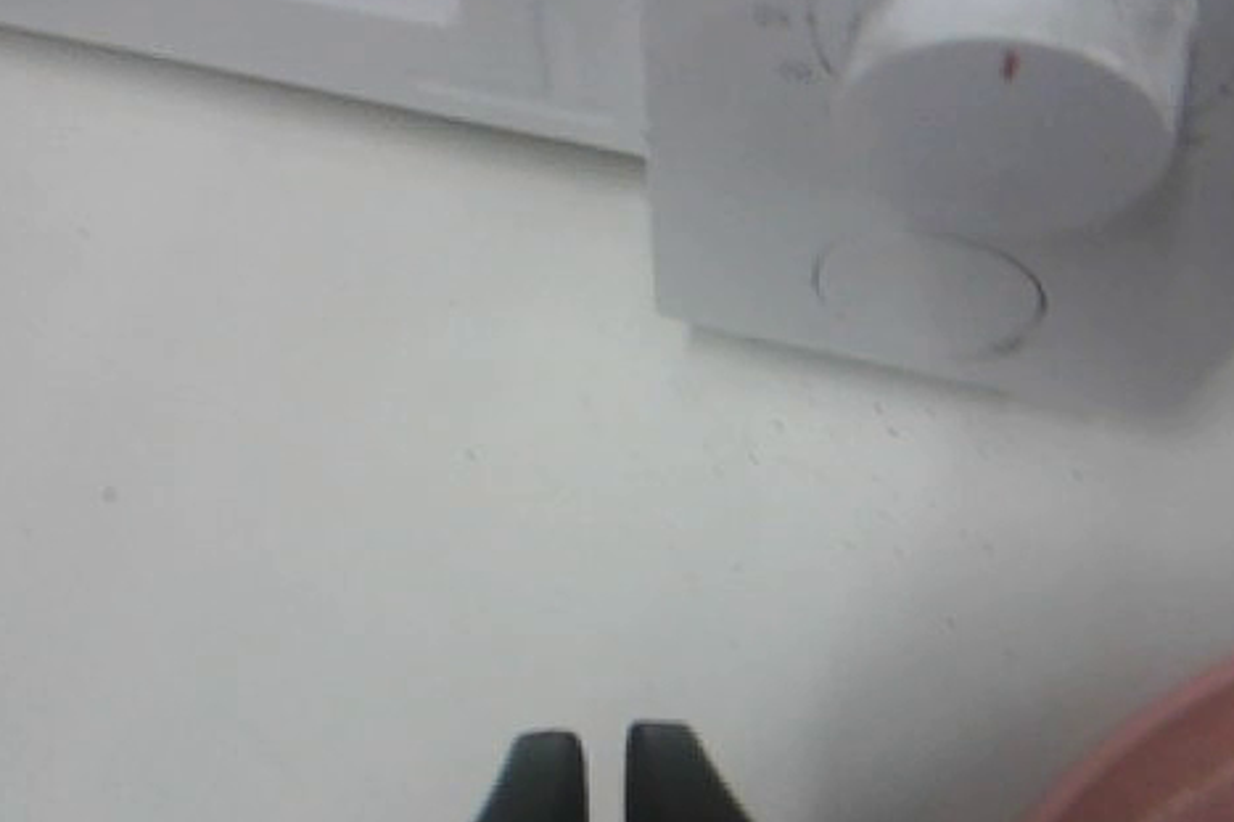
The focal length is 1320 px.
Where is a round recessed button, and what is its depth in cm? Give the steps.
Location: (926, 297)
Edges: (814, 275), (1039, 322)
Size in pixels = sqrt((1039 - 814)^2 + (322 - 275)^2) = 230 px
Real size ≈ 3.5 cm
Distance = focal length * real size / size in pixels = 1320 * 3.5 / 230 = 20.1 cm
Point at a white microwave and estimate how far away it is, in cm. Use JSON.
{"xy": [1018, 144], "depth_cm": 13.9}
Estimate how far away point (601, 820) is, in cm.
22.5
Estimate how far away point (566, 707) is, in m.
0.23
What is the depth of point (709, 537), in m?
0.24
